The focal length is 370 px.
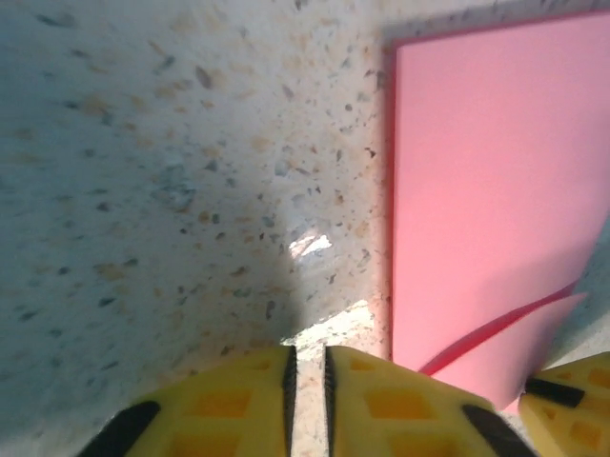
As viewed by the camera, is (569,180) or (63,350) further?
(569,180)

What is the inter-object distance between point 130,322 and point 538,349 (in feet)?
0.592

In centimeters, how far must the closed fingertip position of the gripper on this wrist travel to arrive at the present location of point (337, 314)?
1.5

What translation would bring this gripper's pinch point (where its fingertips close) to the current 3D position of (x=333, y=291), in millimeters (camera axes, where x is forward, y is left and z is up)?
(2, -6, 18)

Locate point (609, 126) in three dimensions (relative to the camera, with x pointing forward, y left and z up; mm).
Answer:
(124, -103, 34)

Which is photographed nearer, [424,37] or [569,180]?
[424,37]

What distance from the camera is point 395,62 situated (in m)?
0.077

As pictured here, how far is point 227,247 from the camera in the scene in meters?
0.076

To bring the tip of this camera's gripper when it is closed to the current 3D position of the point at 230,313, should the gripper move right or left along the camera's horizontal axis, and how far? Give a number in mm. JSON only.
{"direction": "left", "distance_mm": 18}

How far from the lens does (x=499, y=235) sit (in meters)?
0.119

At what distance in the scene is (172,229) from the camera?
69 millimetres

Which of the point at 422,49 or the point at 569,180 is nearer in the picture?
the point at 422,49

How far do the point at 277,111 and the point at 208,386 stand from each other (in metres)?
0.053

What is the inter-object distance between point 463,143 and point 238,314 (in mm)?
71

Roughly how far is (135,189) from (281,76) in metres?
0.033

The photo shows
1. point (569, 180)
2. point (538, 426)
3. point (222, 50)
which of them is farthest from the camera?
point (538, 426)

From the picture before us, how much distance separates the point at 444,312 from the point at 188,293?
0.279 ft

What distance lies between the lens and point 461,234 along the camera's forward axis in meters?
0.110

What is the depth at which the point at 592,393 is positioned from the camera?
0.524ft

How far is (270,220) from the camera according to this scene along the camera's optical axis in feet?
0.256

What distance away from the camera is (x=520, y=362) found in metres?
0.168

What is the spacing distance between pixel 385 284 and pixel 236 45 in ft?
0.235

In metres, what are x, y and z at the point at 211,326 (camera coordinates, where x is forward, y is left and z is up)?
(0.082, 0.021, -0.022)

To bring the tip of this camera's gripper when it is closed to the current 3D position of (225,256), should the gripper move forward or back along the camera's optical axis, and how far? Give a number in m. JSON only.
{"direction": "back", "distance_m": 0.017}

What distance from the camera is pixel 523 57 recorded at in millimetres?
94

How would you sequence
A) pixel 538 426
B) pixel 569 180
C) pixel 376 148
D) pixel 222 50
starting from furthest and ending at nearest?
pixel 538 426, pixel 569 180, pixel 376 148, pixel 222 50

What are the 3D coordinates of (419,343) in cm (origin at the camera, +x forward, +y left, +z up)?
(12.2, -3.8, -3.8)
